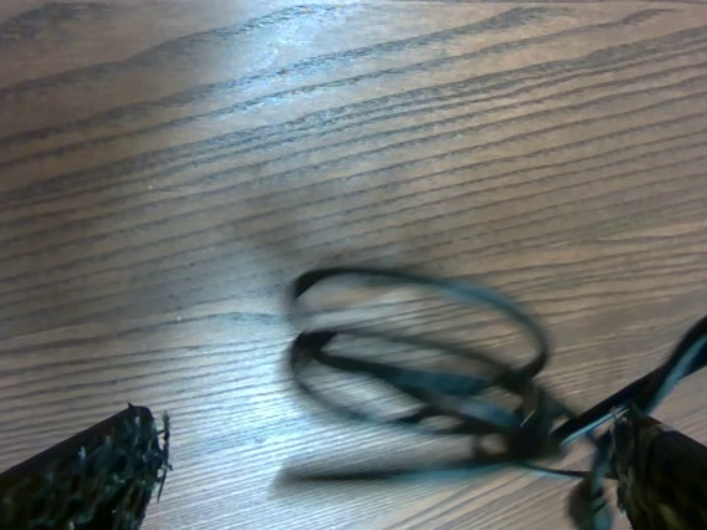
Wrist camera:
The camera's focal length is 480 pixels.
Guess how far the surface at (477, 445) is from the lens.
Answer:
Somewhere near 30.1cm.
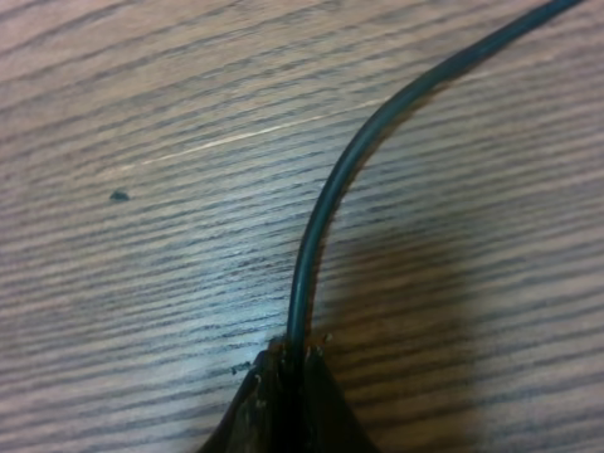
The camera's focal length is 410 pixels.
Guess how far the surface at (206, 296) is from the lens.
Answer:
Somewhere near 10.5cm.
